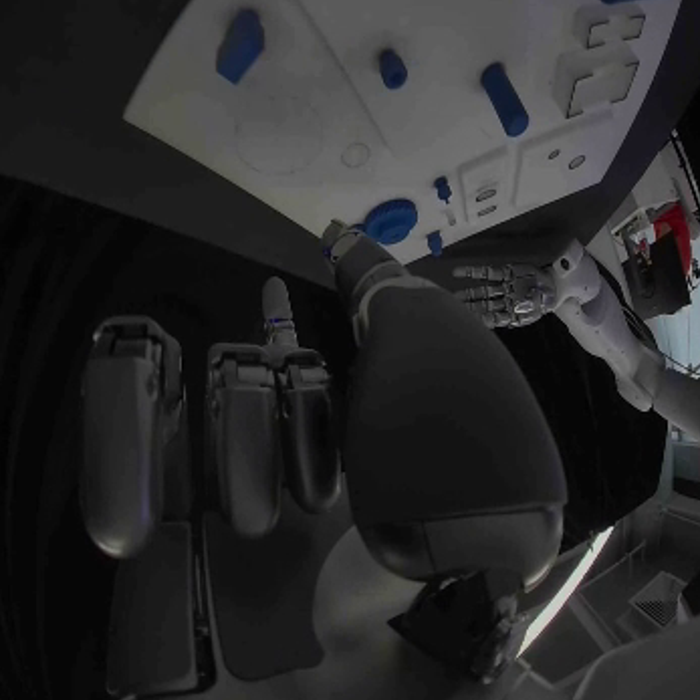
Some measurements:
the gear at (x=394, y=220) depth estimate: 26.7 centimeters
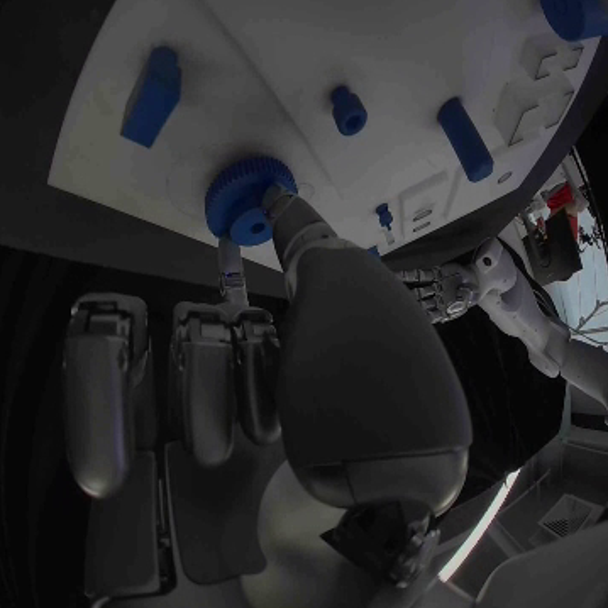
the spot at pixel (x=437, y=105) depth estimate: 9.6 centimeters
